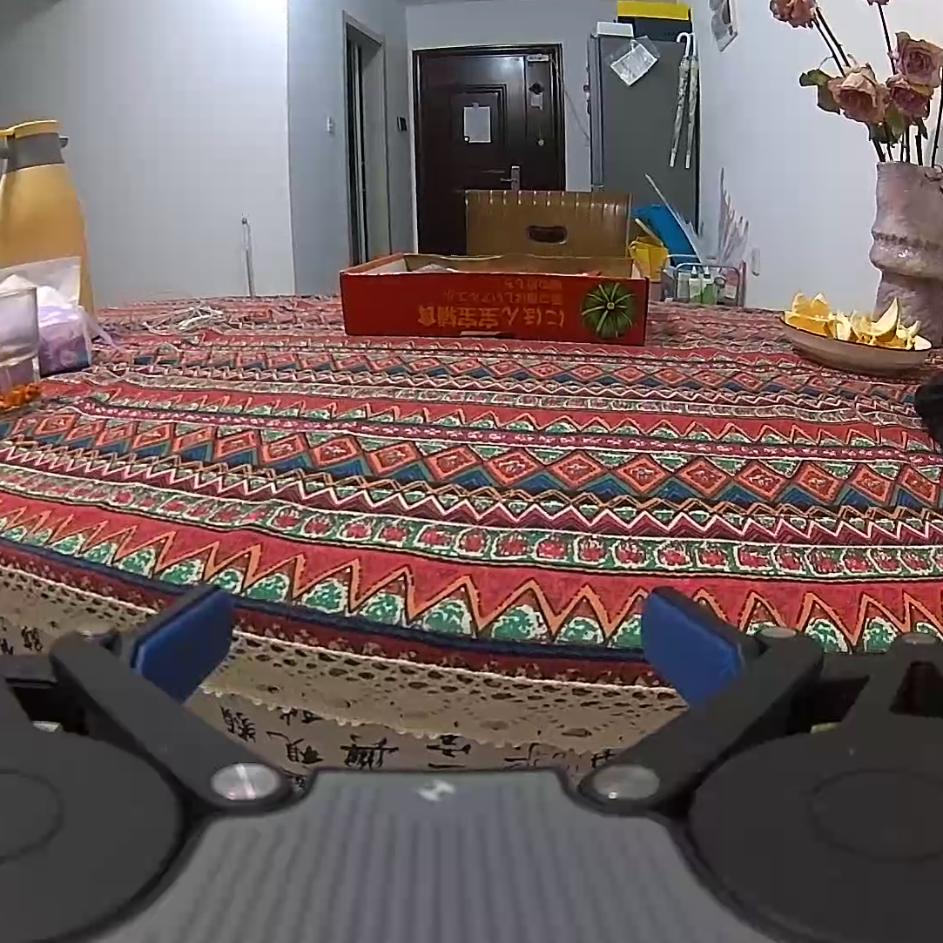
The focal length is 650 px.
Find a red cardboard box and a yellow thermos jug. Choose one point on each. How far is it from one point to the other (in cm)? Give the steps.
Red cardboard box: at (415, 296), depth ~ 66.7 cm
Yellow thermos jug: at (37, 221), depth ~ 66.3 cm
Offset in the image plane ~ 49.3 cm
Depth offset = 66.7 - 66.3 = 0.4 cm
Total distance = sqrt(offset in the image plane**2 + depth offset**2) = sqrt(49.3**2 + 0.4**2) = 49.3 cm
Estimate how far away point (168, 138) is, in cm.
291.7
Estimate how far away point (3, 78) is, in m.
2.94
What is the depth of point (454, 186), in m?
4.83
